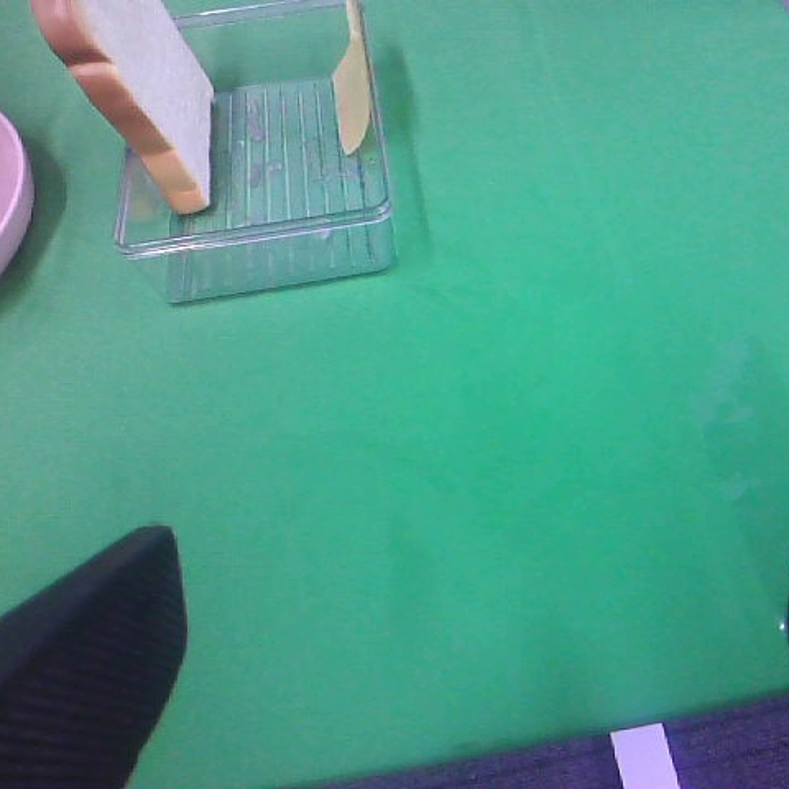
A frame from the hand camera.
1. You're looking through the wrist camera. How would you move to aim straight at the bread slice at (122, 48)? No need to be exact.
Left by 163 mm and up by 73 mm.
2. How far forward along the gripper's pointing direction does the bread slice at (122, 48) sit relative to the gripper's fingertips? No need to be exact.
Roughly 321 mm.
